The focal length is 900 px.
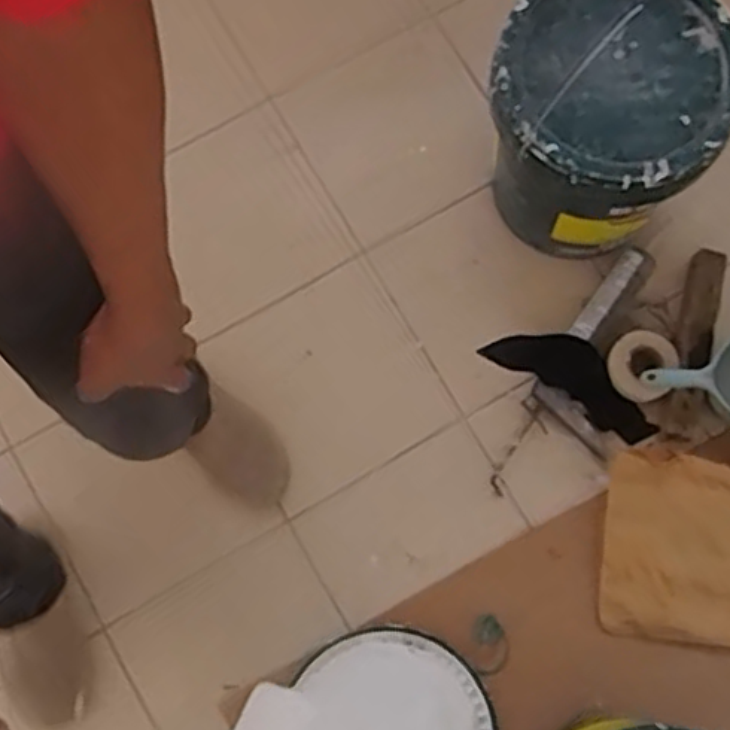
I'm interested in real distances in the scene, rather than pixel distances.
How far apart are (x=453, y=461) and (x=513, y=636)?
0.894ft

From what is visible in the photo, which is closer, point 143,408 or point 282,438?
point 143,408

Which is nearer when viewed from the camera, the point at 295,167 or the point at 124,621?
the point at 124,621

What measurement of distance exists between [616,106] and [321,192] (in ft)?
1.778

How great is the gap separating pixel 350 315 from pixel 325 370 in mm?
99

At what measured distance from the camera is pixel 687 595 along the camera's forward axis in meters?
1.270

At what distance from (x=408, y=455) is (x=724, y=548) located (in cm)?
48.7

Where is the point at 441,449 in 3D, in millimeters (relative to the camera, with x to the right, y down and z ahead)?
(118, 130, 1371)

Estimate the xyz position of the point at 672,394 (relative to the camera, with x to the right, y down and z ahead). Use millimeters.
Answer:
(465, 44, 1338)

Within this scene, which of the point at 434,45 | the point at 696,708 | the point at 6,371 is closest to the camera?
the point at 696,708

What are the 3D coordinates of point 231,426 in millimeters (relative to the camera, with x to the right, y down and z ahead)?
(-199, 93, 1354)

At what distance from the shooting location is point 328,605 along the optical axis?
1.328 metres

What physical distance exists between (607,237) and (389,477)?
0.487 m

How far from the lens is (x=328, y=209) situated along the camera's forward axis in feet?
4.932

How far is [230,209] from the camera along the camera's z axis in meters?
1.496

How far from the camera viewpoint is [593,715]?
122.9 centimetres

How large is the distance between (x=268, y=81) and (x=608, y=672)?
3.619ft

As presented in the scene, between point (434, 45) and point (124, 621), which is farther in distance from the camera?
point (434, 45)

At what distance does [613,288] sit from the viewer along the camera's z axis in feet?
4.497

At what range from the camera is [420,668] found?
4.224 feet

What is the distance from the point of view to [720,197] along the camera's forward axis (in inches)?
56.44

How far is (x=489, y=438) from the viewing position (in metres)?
1.365

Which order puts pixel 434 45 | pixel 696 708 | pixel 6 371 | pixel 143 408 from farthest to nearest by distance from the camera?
pixel 434 45 > pixel 6 371 > pixel 696 708 > pixel 143 408
